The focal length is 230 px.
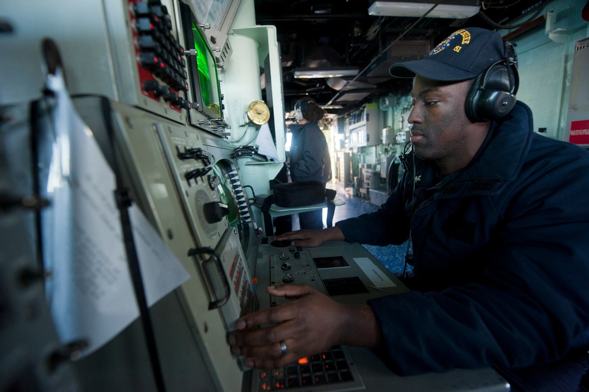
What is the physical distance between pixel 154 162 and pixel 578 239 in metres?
0.94

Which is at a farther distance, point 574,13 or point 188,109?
point 574,13

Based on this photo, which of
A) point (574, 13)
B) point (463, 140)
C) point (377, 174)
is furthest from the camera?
point (377, 174)

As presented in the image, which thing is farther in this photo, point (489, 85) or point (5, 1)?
point (489, 85)

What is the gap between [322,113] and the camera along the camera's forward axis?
320 cm

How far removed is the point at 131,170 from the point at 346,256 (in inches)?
36.2

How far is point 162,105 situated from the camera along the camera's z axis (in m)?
0.53

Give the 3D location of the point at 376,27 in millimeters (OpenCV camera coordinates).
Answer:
(989, -2028, 2818)

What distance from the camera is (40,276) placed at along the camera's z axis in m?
0.27

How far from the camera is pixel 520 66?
2736 millimetres

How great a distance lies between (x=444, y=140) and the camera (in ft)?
3.04

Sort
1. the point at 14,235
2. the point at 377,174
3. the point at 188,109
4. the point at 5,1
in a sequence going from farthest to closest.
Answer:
the point at 377,174, the point at 188,109, the point at 5,1, the point at 14,235

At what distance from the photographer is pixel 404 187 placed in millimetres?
1276

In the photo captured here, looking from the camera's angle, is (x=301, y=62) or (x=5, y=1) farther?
(x=301, y=62)

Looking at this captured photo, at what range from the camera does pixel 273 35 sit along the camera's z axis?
1668 millimetres

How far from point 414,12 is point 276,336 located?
2.65m

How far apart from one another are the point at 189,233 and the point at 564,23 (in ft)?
12.3

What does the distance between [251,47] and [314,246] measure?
5.11ft

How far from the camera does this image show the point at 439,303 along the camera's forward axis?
1.86 ft

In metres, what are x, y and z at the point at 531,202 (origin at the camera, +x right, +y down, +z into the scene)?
(0.67, 0.02, 0.66)

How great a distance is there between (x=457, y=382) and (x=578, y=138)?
2.98 metres

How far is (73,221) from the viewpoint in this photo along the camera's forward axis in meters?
0.30

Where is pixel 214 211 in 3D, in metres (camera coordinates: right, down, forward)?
(-0.19, 0.04, 0.55)
